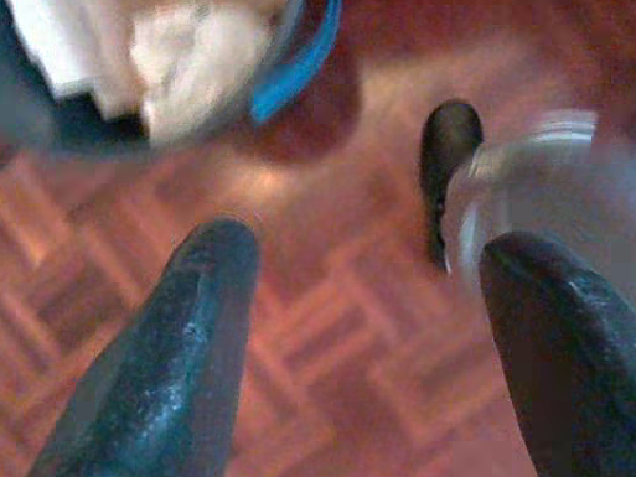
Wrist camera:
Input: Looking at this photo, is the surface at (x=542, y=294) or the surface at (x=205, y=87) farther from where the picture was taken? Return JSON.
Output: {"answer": "surface at (x=205, y=87)"}
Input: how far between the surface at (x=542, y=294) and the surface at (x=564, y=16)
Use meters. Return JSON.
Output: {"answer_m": 0.59}
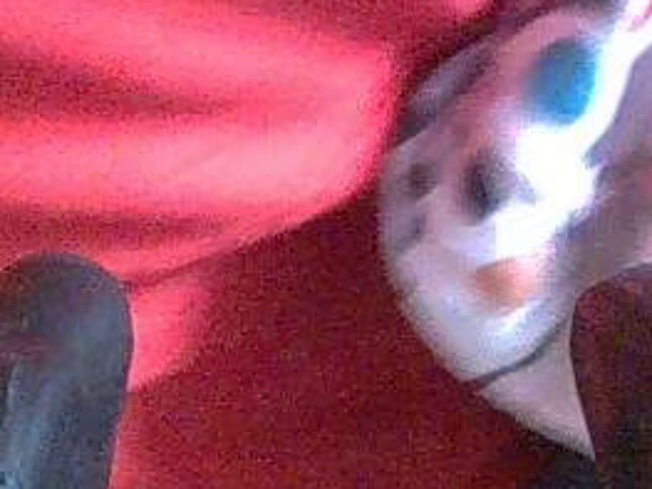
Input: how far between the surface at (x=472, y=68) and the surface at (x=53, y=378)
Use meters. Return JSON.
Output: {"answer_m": 0.29}
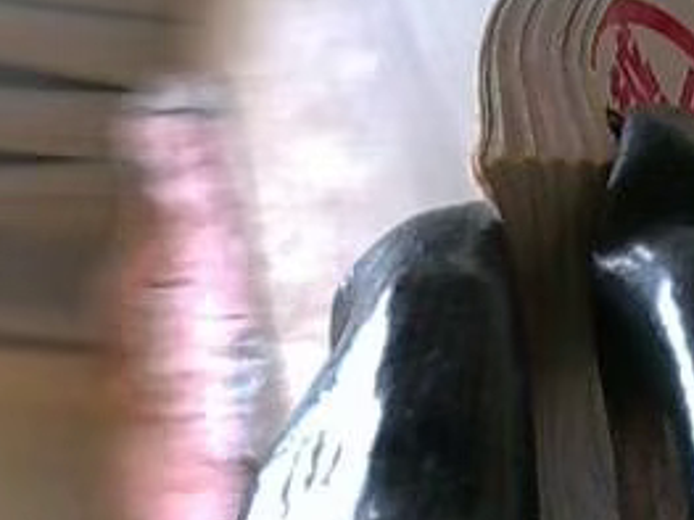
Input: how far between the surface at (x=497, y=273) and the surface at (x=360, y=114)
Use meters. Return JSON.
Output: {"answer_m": 0.77}
